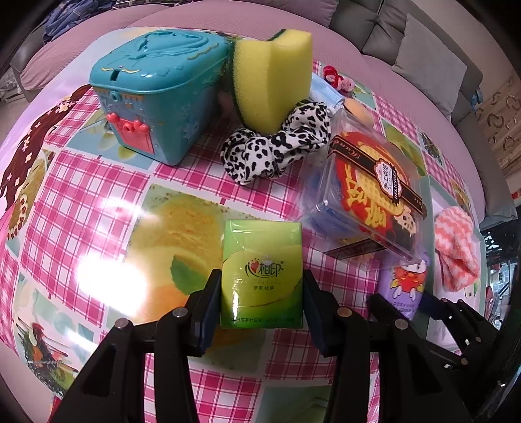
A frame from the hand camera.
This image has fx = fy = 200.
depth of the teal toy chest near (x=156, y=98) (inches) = 3
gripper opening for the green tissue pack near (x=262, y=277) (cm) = 4
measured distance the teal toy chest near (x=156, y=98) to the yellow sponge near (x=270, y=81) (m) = 0.07
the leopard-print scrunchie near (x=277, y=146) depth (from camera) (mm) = 117
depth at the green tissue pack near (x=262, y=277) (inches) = 4
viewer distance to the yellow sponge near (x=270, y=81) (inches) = 4
